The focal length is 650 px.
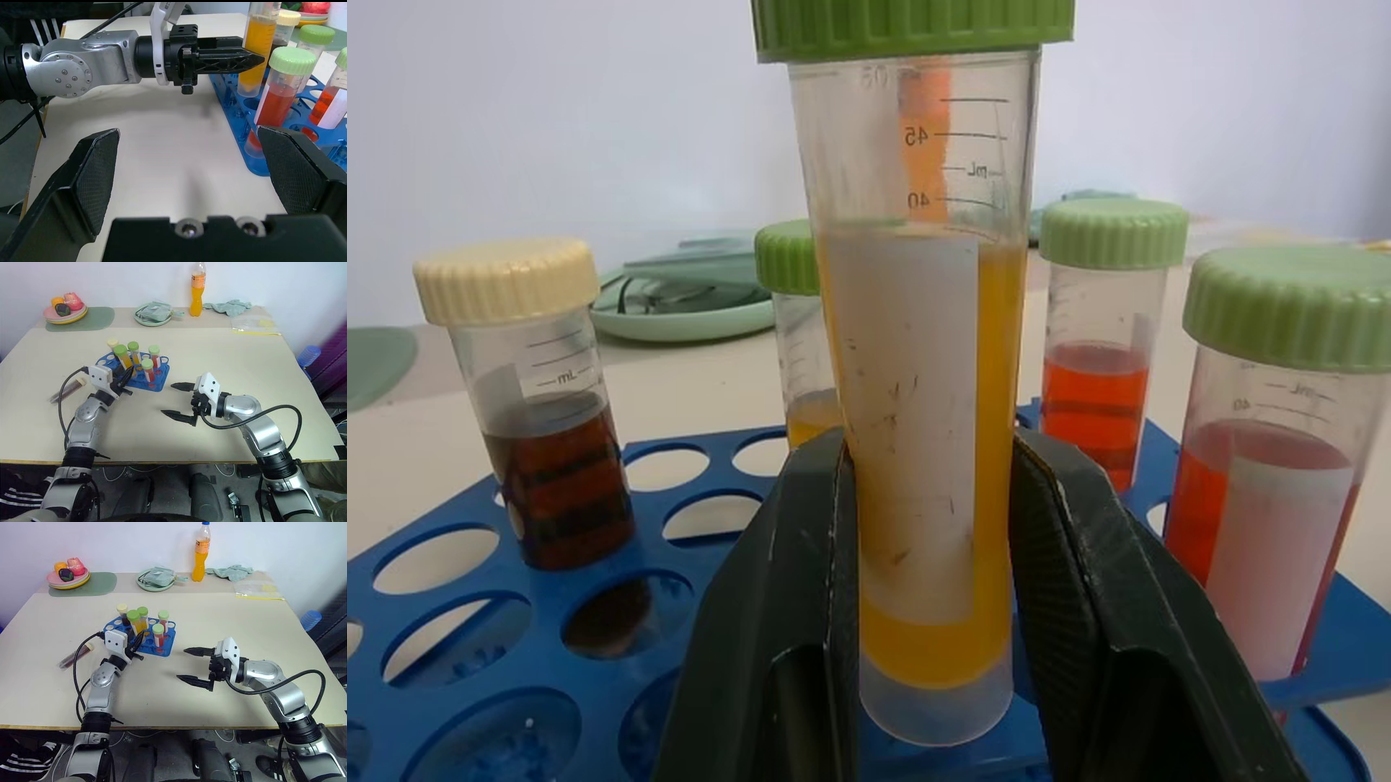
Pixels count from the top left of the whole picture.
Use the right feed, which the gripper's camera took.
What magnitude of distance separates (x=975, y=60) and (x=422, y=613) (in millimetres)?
161

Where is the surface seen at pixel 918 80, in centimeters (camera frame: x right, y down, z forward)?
(0.5, -3.2, 6.6)

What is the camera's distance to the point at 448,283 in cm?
12.8

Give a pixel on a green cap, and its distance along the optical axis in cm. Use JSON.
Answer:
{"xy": [915, 26], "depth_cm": 6.3}

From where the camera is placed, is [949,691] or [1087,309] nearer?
[949,691]

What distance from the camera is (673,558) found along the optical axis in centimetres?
16.0

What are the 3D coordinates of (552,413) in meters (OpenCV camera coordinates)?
(-0.070, 0.005, 0.145)

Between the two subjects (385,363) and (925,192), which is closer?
(925,192)

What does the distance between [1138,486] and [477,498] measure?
187 millimetres

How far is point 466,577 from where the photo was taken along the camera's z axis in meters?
0.155

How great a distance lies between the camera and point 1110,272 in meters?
0.147

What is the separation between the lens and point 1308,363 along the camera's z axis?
0.308 ft

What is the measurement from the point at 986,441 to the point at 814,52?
0.049m

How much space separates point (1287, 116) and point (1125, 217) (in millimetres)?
875

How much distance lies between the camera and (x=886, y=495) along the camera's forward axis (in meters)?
0.087

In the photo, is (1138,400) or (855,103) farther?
(1138,400)

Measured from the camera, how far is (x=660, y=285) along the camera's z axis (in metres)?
0.459

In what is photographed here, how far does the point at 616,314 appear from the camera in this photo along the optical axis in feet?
1.457
